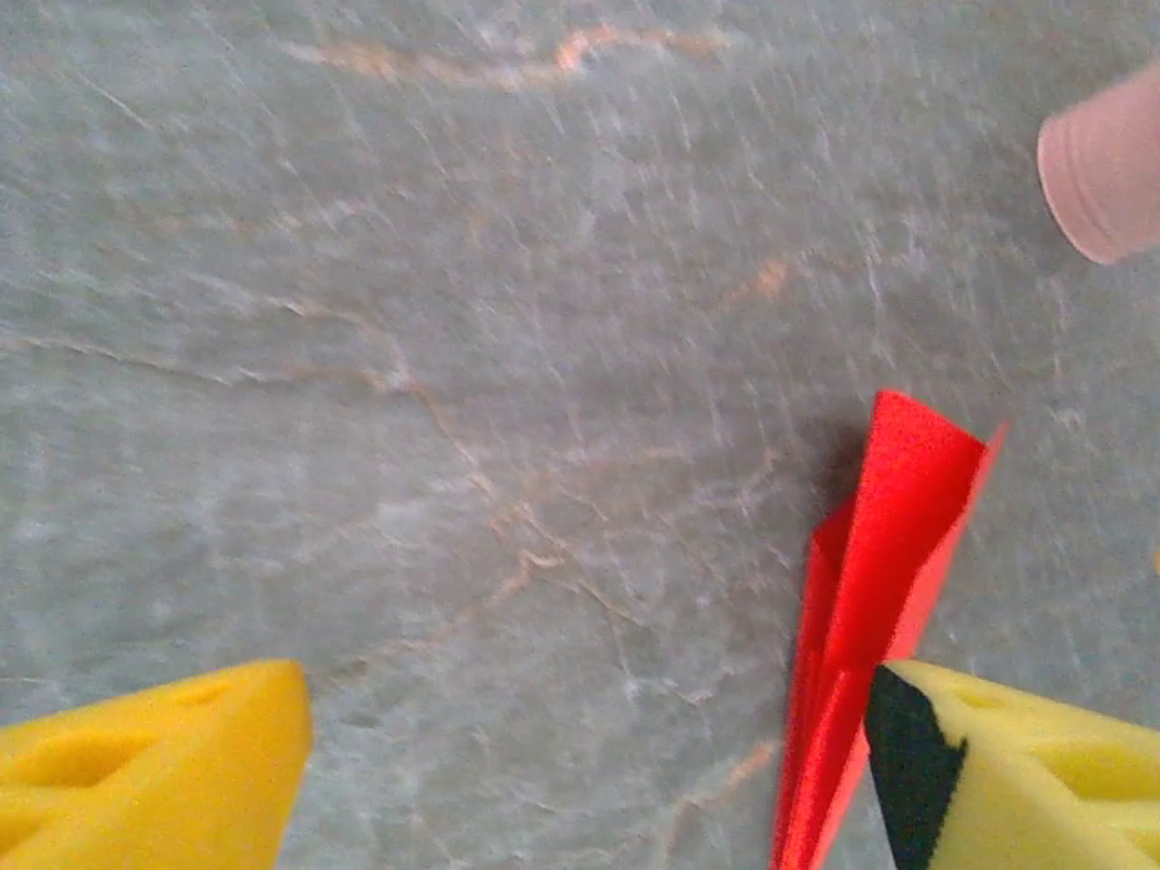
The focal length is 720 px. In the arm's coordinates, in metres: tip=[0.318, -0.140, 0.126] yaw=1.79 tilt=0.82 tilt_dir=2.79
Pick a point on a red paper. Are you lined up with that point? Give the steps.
Red paper: at (879, 553)
Going straight down, the gripper lands at: (371, 645)
Offset right in the picture ≈ 0.175 m
Offset up in the picture ≈ 0.026 m
Picture right, in the arm's axes = (cos(yaw), sin(yaw)) = (cos(1.79), sin(1.79)) = (-0.217, 0.976)
Picture up, in the arm's axes = (-sin(yaw), cos(yaw)) = (-0.976, -0.217)
Move = offset right × picture right + offset up × picture up = 0.175 × (-0.217, 0.976) + 0.026 × (-0.976, -0.217) = (-0.063, 0.165) m
Target = tip + move = (0.318, -0.140) + (-0.063, 0.165) = (0.255, 0.025) m
Distance to move = √((-0.063)² + 0.165²) = 0.177 m
Lined up (within 0.02 m)? 0.177 ≥ 0.02, so no
